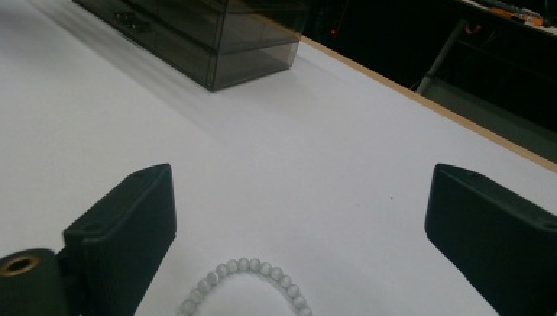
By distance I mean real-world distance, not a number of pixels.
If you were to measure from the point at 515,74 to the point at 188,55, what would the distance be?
1.689 meters

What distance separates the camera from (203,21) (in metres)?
0.258

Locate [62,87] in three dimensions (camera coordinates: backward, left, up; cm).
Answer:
(-22.8, 15.9, 5.2)

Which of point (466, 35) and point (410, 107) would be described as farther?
point (466, 35)

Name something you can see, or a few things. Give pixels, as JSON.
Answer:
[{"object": "pale bead bracelet", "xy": [248, 290]}]

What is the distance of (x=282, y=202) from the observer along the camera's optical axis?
0.199 metres

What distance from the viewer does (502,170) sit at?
324 mm

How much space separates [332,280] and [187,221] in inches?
3.23

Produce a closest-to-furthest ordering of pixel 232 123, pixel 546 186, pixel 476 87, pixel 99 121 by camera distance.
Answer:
pixel 99 121
pixel 232 123
pixel 546 186
pixel 476 87

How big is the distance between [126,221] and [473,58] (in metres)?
1.820

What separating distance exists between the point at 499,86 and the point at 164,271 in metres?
1.806

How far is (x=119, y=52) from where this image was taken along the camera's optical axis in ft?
0.970

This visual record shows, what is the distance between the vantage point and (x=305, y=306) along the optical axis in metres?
0.148

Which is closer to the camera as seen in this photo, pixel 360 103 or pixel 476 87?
pixel 360 103

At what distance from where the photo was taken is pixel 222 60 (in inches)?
10.61

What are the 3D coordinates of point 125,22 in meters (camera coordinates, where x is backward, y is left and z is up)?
(-0.319, 0.158, 0.139)

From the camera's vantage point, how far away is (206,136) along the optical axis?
0.230 m

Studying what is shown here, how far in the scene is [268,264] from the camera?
15.9cm
